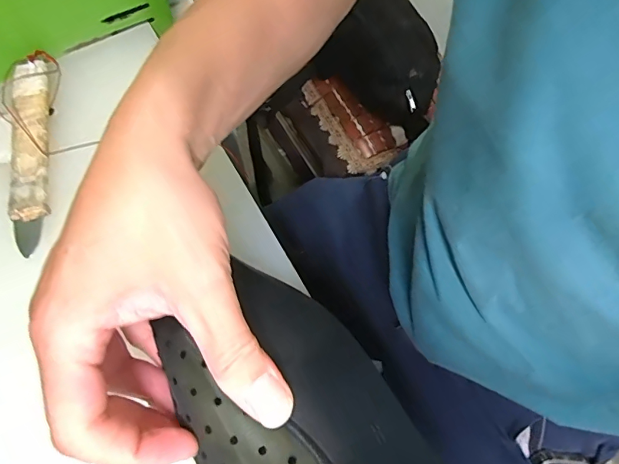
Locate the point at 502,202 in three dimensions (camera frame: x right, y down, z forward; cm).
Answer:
(10.1, -1.6, 23.6)

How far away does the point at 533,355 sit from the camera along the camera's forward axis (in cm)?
30.2

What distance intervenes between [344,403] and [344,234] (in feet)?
1.05

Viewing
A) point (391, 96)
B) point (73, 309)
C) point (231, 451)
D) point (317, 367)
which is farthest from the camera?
point (391, 96)

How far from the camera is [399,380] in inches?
16.42

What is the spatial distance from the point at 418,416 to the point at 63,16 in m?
0.45

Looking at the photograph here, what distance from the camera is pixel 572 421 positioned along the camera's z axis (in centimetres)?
36.3

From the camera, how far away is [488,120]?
0.23 m

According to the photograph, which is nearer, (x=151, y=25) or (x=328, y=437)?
(x=328, y=437)

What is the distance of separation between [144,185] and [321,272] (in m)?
0.33

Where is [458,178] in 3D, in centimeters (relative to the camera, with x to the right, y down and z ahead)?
(8.4, -3.0, 25.4)

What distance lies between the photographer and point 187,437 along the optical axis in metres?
0.20

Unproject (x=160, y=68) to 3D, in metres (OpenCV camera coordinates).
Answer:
(-0.070, -0.077, 0.210)

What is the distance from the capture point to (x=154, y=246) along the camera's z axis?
180 millimetres

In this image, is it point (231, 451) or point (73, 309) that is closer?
point (73, 309)

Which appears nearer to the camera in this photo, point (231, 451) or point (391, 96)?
point (231, 451)

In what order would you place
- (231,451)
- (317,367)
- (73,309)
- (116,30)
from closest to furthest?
(73,309) → (231,451) → (317,367) → (116,30)

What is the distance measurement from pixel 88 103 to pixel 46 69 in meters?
0.04

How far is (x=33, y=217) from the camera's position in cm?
31.4

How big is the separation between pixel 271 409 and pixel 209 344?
39 millimetres

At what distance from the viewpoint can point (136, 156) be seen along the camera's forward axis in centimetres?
18.8

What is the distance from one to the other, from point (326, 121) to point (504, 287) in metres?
0.43

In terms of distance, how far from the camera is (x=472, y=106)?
23.3cm
